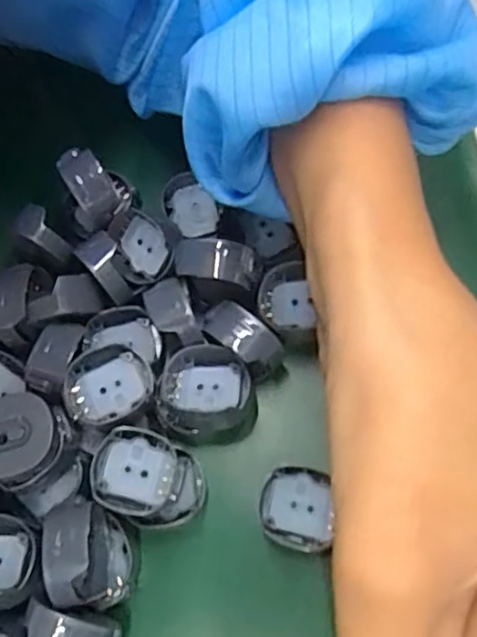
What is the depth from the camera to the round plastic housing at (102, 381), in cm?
21.6
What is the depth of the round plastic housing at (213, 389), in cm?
21.5
